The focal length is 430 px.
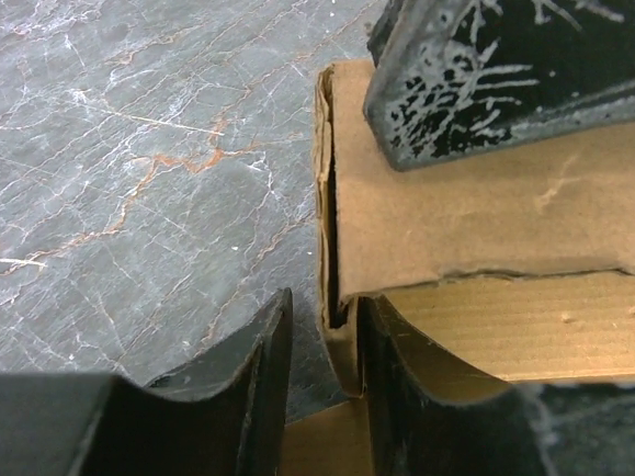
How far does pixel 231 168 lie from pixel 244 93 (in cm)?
4.2

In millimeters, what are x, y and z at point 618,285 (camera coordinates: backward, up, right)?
(-144, -17, 105)

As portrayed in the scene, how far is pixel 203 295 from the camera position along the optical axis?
0.525 feet

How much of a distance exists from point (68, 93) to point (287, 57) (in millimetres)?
108

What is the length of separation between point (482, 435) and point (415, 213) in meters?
0.031

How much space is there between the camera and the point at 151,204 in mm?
180

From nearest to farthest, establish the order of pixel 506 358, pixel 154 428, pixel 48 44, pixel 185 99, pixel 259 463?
pixel 154 428, pixel 259 463, pixel 506 358, pixel 185 99, pixel 48 44

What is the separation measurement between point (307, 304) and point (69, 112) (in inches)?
5.94

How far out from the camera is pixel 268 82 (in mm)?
205

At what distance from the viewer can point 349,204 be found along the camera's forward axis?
0.064m

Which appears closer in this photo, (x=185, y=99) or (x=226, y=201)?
(x=226, y=201)

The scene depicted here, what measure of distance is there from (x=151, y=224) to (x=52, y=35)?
139 mm

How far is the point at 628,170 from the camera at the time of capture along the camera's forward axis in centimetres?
6.1

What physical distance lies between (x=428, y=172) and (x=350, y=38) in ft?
0.572

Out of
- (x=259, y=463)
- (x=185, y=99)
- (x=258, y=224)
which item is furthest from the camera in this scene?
(x=185, y=99)

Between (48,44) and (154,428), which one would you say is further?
(48,44)

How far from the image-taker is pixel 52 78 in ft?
0.720

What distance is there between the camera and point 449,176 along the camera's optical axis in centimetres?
6.4

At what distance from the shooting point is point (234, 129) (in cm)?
19.4

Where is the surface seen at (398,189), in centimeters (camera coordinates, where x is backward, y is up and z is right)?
(-6.4, 0.7, 1.2)

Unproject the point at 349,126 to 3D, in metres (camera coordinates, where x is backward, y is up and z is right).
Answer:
(-0.071, 0.018, 0.005)

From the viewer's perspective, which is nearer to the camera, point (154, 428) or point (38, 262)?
point (154, 428)

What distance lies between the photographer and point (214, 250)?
0.552 ft
